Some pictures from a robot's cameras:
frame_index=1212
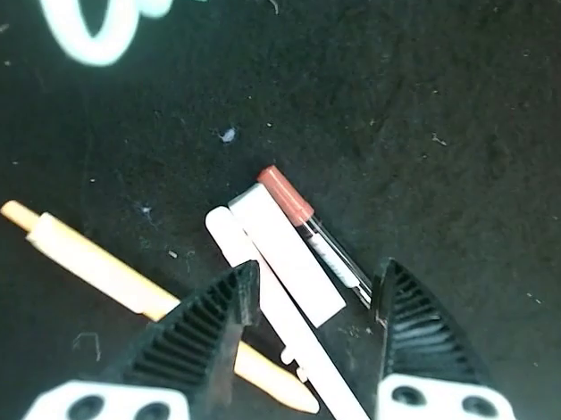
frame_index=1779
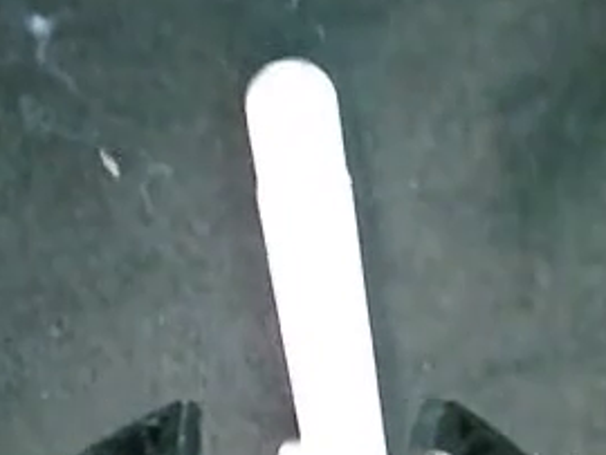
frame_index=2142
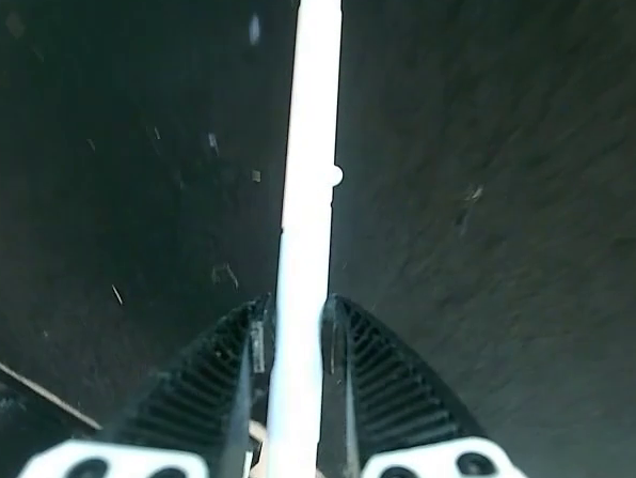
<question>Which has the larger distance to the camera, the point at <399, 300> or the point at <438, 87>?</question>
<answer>The point at <399, 300></answer>
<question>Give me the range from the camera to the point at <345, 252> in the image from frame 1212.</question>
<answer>187 mm</answer>
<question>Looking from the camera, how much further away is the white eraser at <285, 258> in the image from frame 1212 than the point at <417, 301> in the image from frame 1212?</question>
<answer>65 mm</answer>
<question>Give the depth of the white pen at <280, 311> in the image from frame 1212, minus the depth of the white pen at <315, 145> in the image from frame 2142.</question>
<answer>29 mm</answer>
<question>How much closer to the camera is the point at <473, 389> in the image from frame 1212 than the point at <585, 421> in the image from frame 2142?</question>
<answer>170 mm</answer>
